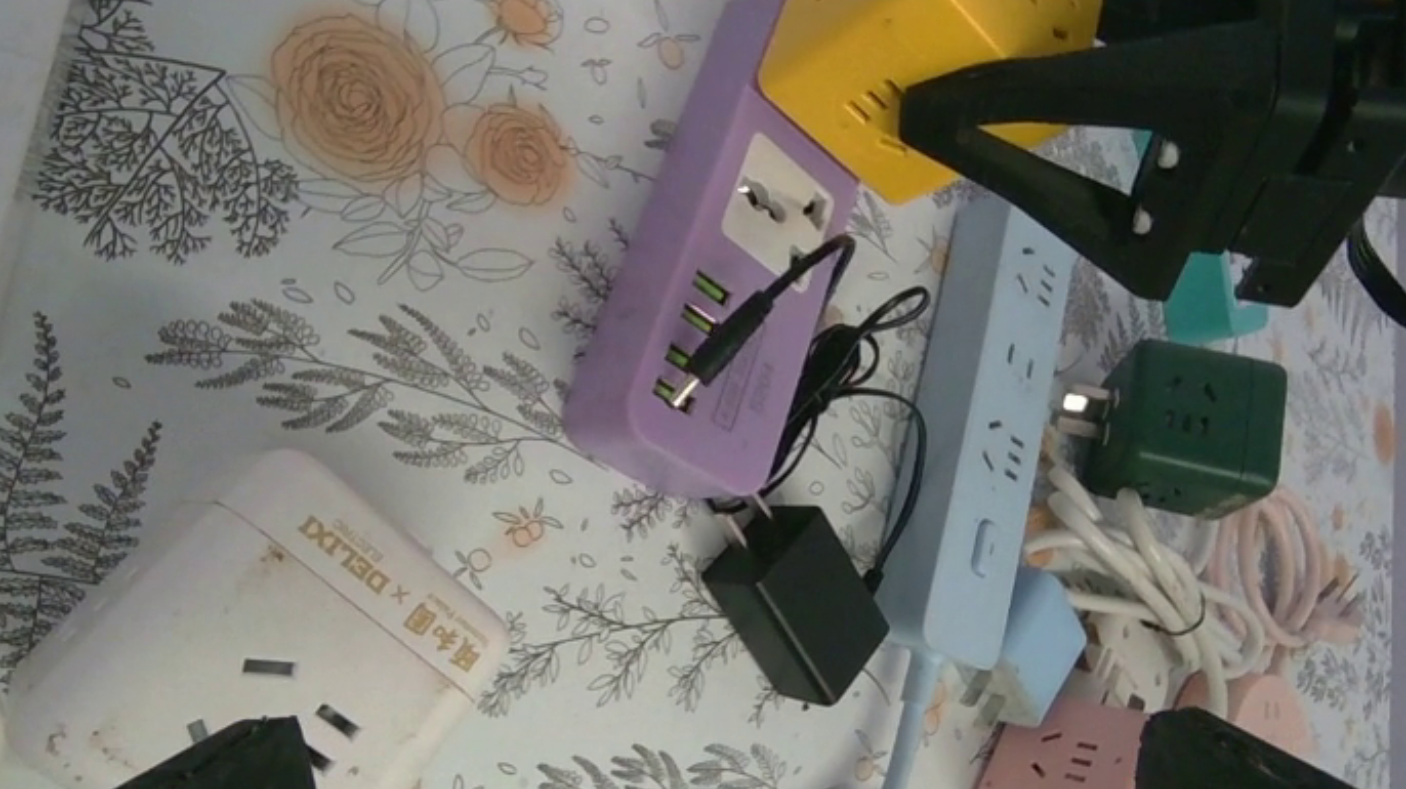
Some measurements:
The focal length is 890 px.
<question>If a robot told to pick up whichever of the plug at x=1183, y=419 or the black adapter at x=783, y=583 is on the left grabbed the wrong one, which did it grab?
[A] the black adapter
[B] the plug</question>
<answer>B</answer>
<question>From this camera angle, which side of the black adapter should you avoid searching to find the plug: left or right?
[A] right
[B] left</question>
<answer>B</answer>
